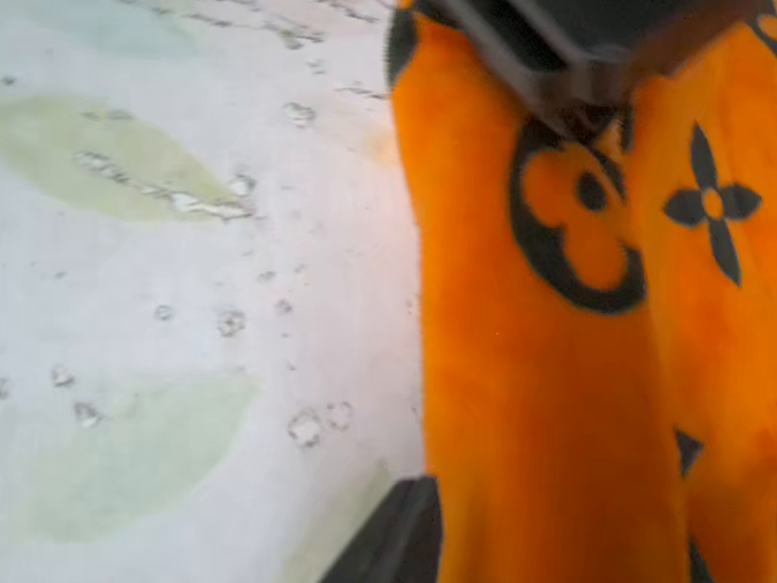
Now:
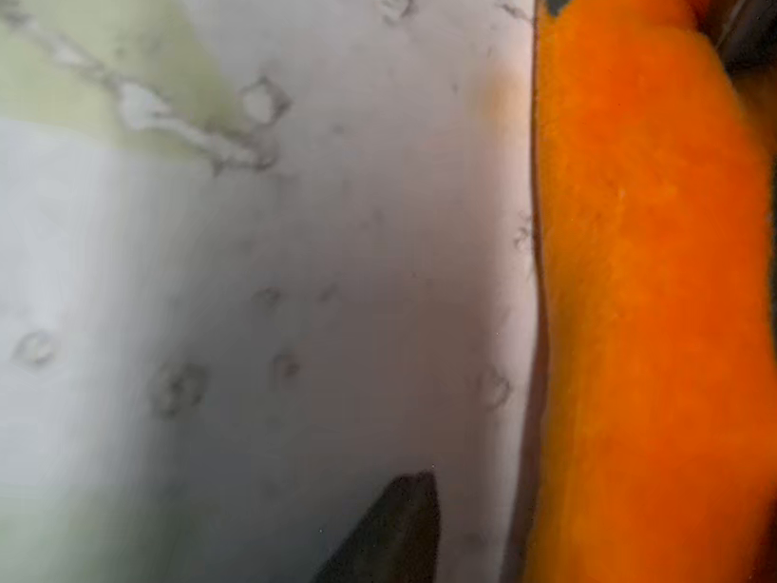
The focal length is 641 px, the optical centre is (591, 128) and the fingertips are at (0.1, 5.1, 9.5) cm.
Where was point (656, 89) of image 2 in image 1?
[445, 106]
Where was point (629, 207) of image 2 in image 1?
[439, 170]
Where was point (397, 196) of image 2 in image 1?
[328, 213]
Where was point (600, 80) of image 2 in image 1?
[416, 112]
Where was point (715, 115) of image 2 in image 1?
[479, 110]
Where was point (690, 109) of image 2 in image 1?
[463, 111]
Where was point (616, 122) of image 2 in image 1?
[427, 132]
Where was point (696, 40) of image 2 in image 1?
[473, 70]
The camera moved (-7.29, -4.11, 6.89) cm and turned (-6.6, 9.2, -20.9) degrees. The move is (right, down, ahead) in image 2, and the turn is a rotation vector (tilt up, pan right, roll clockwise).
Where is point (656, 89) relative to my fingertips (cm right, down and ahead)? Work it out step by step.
In image 1: (445, 106)
Lens distortion: small
Corrected for the turn = (445, 106) rotated by (6.6, -9.2, 20.9) degrees = (364, -44)
Parallax in x = 364 - 656 = -292 px
Pixels from centre = 364 - 591 = -227 px
Depth = (focal length * move right - pixels from centre * move ahead) / parallax = (641 * (-7.29) - (-227) * 6.89) / (-292) = (-4672.89 - (-1564.03)) / (-292) = -3108.86 / (-292) = 10.6 cm
Right of the camera = (x - centre x) * depth / focal length = (656 - 591) * 10.6 / 641 = 1.1 cm
Down from the camera = (y - centre y) * depth / focal length = (89 - 128) * 10.6 / 641 = -0.6 cm
From the fingertips = (right, down, depth) - fingertips = (1.1, -0.6, 10.6) - (0.1, 5.1, 9.5) = (1.0, -5.7, 1.1) cm
Between the fingers? no
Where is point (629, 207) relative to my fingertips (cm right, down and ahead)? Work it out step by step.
In image 1: (439, 170)
Lens distortion: small
Corrected for the turn = (439, 170) rotated by (6.6, -9.2, 20.9) degrees = (335, 18)
Parallax in x = 335 - 629 = -294 px
Pixels from centre = 335 - 591 = -256 px
Depth = (focal length * move right - pixels from centre * move ahead) / parallax = (641 * (-7.29) - (-256) * 6.89) / (-294) = (-4672.89 - (-1763.84)) / (-294) = -2909.05 / (-294) = 9.9 cm
Right of the camera = (x - centre x) * depth / focal length = (629 - 591) * 9.9 / 641 = 0.6 cm
Down from the camera = (y - centre y) * depth / focal length = (207 - 128) * 9.9 / 641 = 1.2 cm
From the fingertips = (right, down, depth) - fingertips = (0.6, 1.2, 9.9) - (0.1, 5.1, 9.5) = (0.5, -3.9, 0.4) cm
Between the fingers? no
